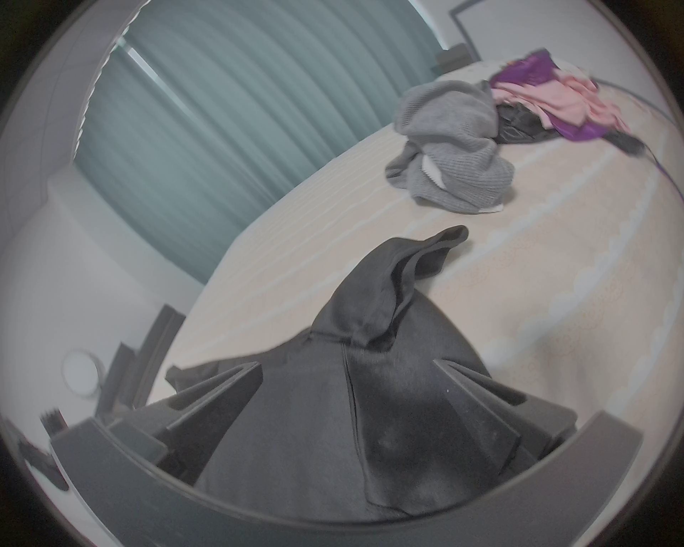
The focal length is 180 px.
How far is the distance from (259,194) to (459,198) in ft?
5.01

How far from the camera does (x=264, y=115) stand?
94.7cm

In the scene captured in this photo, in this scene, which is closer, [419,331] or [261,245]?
[419,331]

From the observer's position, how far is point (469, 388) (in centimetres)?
5.8

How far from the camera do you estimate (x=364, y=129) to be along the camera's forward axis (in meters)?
1.05

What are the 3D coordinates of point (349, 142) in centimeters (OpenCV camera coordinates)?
(5.3, -90.8, 111.8)

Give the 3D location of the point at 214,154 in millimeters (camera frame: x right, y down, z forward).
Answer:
(-971, -906, 1077)

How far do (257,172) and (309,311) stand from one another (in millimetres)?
1429

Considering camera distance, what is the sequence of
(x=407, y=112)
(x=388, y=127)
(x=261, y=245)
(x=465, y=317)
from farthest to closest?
(x=388, y=127), (x=261, y=245), (x=407, y=112), (x=465, y=317)

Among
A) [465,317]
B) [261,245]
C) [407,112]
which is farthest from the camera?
[261,245]

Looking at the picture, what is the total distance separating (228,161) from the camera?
113.4cm

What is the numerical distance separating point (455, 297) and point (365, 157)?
56.7 cm

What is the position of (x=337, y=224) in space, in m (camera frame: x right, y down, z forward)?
(-0.007, -0.086, 0.321)

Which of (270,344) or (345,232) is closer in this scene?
(270,344)

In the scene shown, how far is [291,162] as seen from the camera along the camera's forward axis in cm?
119.6

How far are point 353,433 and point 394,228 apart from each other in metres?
0.21

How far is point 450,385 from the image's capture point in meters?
0.07

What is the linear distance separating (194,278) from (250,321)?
241.0 centimetres

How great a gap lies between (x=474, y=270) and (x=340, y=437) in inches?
6.38

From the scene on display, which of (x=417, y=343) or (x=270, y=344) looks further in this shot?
(x=270, y=344)

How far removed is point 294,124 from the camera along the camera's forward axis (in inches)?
39.79

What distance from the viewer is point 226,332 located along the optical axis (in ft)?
1.07

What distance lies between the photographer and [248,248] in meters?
0.69
